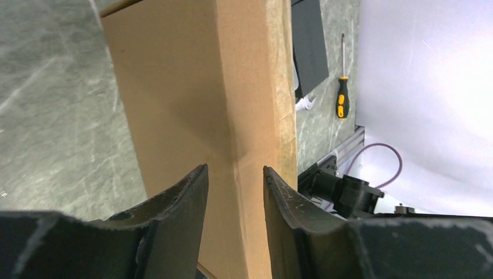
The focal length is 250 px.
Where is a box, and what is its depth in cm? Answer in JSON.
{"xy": [200, 52], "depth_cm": 15.4}
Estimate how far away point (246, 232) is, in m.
0.187
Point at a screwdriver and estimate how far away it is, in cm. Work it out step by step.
Position in the image: (343, 100)
Endpoints: (342, 33), (342, 118)
Apparent span = 118 - 33 = 85 px
Actual span ~ 19.8 cm
Depth = focal length * actual span / apparent span = 250 * 19.8 / 85 = 58.2 cm
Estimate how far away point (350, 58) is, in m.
0.628
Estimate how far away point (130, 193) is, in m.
0.308
